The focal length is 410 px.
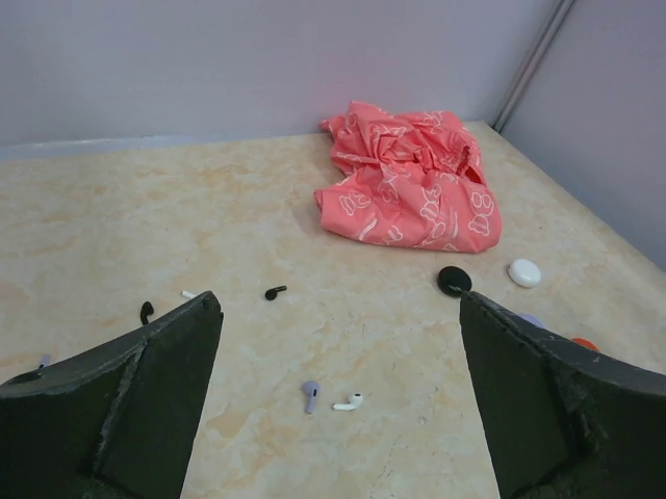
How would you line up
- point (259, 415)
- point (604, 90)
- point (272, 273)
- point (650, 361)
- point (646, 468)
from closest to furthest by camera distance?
point (646, 468), point (259, 415), point (272, 273), point (650, 361), point (604, 90)

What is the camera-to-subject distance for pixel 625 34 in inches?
29.21

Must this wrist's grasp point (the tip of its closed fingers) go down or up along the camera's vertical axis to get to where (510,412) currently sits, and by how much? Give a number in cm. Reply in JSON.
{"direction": "down", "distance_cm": 2.3}

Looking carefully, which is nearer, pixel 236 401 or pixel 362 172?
pixel 236 401

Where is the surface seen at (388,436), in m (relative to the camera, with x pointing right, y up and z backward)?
(0.051, -0.190, -0.412)

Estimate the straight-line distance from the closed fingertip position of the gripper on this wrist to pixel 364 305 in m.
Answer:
0.378

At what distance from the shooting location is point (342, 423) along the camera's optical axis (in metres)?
0.411

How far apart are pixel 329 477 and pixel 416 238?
328mm

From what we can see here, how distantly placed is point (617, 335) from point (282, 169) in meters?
0.569

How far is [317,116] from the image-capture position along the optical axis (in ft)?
2.516

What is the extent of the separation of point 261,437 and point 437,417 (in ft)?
0.618

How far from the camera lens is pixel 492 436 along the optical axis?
0.117 meters

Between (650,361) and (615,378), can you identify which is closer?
(615,378)

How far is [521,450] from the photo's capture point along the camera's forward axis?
99 millimetres

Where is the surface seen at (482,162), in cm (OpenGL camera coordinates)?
(30.0, 18.3, -84.6)

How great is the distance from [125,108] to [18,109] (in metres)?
0.130

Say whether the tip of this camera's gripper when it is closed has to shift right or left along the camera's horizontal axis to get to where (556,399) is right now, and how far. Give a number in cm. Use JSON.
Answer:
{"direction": "right", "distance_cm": 4.4}

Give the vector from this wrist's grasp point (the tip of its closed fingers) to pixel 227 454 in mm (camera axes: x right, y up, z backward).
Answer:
(-102, -168, -219)

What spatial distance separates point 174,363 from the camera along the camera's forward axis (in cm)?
10.7

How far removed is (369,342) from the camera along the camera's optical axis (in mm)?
485

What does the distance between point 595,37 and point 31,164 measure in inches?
39.49

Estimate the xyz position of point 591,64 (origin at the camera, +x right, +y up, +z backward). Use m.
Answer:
(0.507, 0.371, -0.804)

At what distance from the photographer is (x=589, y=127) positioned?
832 millimetres

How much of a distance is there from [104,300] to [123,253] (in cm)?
7.1

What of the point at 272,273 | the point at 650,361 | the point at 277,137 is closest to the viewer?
the point at 272,273

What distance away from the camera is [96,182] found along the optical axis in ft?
1.855

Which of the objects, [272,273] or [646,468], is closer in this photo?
[646,468]
